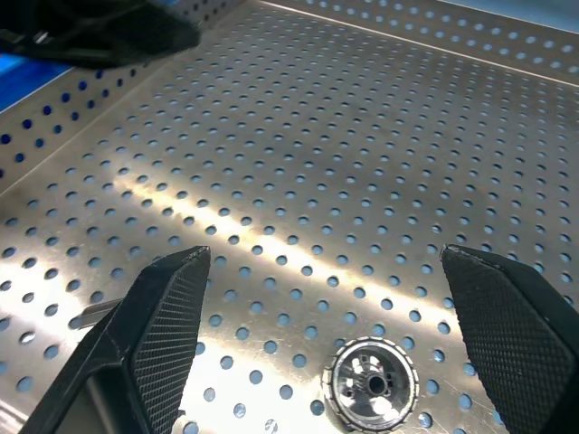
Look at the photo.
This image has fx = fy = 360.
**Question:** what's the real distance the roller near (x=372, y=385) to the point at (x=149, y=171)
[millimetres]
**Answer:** 196 mm.

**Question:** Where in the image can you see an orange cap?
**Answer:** Not visible.

